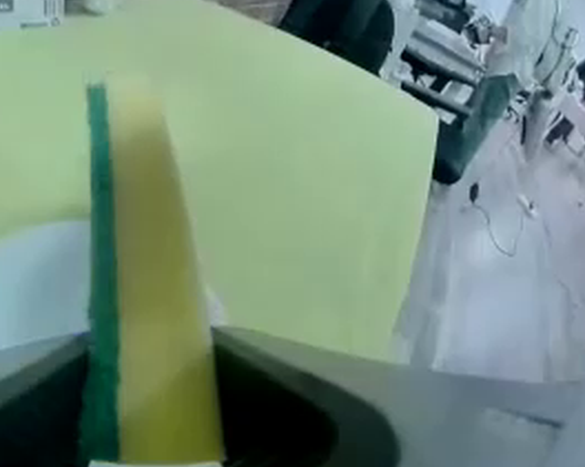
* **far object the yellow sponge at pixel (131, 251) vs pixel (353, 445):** the yellow sponge at pixel (131, 251)
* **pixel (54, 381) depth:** 7 centimeters
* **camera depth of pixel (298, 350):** 10 centimeters
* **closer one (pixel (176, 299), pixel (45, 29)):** pixel (176, 299)
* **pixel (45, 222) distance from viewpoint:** 16 centimeters
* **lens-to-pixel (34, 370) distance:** 7 centimeters
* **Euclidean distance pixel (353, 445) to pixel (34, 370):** 8 centimeters
